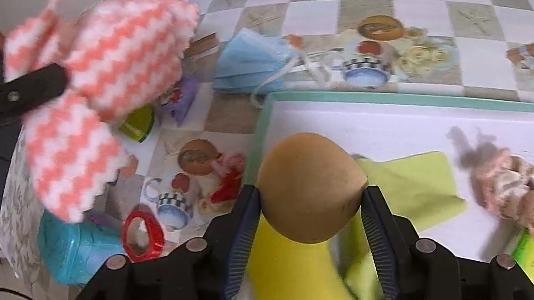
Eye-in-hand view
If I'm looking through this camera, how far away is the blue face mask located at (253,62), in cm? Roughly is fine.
about 28 centimetres

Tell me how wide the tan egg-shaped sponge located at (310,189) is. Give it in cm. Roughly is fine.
about 5 centimetres

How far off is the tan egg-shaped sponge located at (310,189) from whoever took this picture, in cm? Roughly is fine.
about 11 centimetres

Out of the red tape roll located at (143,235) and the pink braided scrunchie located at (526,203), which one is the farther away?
the red tape roll

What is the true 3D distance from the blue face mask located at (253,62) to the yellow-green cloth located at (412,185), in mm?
about 193 millimetres

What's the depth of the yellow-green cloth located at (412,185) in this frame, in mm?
about 212 millimetres

